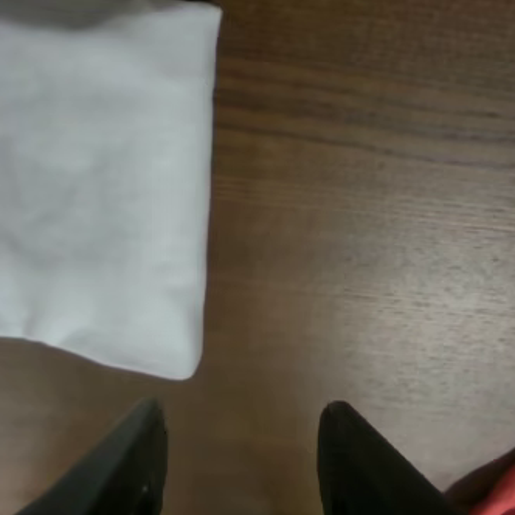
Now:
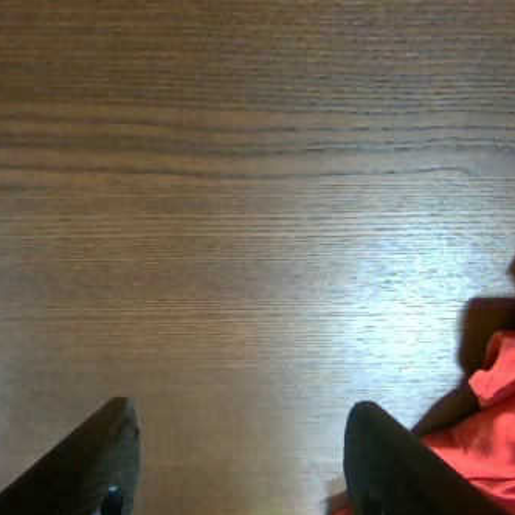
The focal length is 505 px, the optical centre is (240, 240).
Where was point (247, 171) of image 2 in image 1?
[436, 153]
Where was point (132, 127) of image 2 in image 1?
[330, 95]
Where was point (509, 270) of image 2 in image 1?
out of view
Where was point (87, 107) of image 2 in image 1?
[290, 69]
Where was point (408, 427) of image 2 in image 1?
out of view
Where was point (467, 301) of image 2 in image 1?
out of view
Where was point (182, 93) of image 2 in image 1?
[391, 65]
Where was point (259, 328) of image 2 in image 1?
[403, 316]
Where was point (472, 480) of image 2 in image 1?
out of view
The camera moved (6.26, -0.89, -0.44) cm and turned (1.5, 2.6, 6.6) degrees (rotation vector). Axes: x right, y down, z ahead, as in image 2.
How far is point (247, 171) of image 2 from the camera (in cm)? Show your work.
Same point in image 1: (436, 153)
Lens distortion: small
With the camera's turn undone = (436, 153) rotated by (-1.5, -2.6, -6.6) degrees = (399, 148)
Parallax in x = 399 - 247 = 152 px
Pixels from centre = 399 - 240 = 159 px
Depth = (focal length * move right - pixels from centre * move ahead) / parallax = (505 * 6.26 - 159 * (-0.44)) / 152 = (3161.3 - (-69.96)) / 152 = 3231.26 / 152 = 21.3 cm
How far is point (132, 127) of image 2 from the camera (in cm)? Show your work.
Same point in image 1: (330, 95)
Lens distortion: small
With the camera's turn undone = (330, 95) rotated by (-1.5, -2.6, -6.6) degrees = (290, 102)
Parallax in x = 290 - 132 = 158 px
Pixels from centre = 290 - 240 = 50 px
Depth = (focal length * move right - pixels from centre * move ahead) / parallax = (505 * 6.26 - 50 * (-0.44)) / 158 = (3161.3 - (-22)) / 158 = 3183.3 / 158 = 20.1 cm
